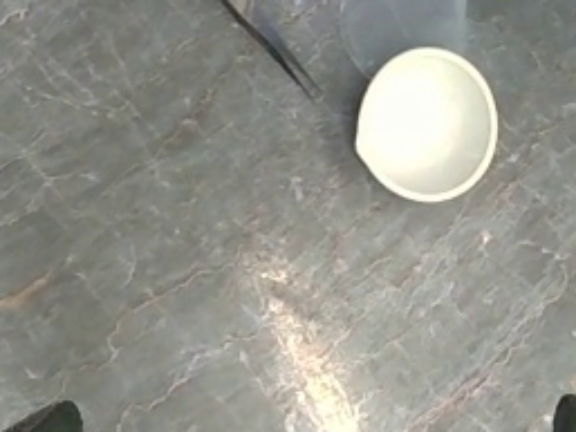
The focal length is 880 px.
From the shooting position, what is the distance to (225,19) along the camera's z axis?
0.39 m

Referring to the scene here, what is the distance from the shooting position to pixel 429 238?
0.40 metres

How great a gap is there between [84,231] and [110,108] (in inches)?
2.03

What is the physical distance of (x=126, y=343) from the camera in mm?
358

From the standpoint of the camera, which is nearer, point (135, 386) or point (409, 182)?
point (135, 386)

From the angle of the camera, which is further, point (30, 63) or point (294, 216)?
point (294, 216)

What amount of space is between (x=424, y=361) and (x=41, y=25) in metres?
0.22

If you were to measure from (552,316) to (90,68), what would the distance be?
240 millimetres

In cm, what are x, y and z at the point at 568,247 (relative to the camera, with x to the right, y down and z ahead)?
(13.7, 1.5, 42.4)

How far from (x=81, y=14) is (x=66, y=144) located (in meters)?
0.05

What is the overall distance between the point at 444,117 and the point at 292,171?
0.235 feet

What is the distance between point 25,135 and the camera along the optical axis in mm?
356

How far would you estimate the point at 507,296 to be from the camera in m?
0.41

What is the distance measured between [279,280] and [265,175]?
4.6 cm

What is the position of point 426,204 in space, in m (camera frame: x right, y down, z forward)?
(0.064, -0.005, 0.404)

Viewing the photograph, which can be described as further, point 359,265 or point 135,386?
point 359,265

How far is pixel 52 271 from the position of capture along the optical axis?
353 mm

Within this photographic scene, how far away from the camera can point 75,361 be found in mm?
352

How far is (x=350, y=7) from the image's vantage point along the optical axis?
1.321 feet

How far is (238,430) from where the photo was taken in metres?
0.37

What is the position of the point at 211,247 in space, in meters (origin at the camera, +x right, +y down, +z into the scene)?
(-0.032, 0.014, 0.373)
